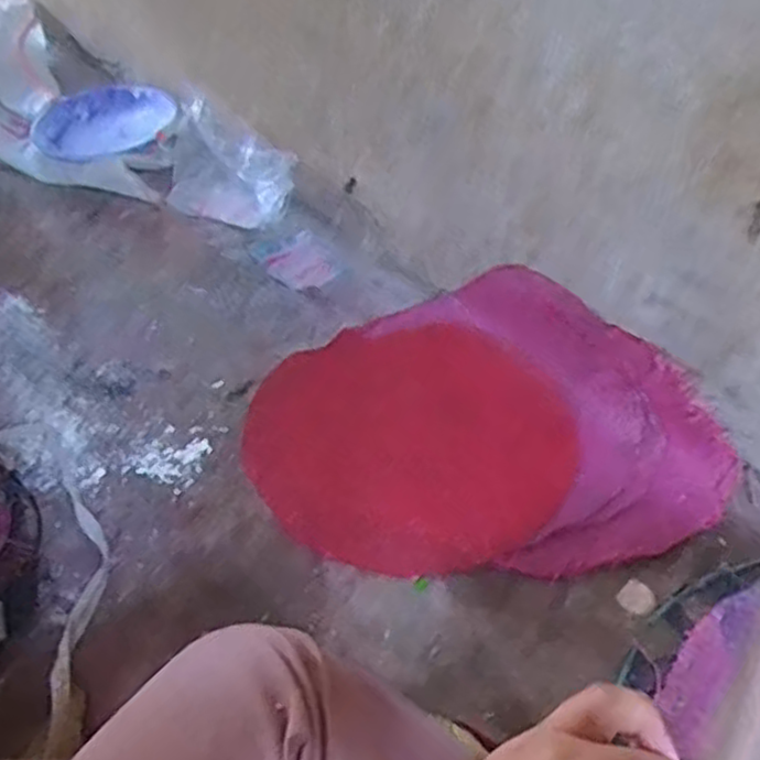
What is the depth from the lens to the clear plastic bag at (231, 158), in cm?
113.2
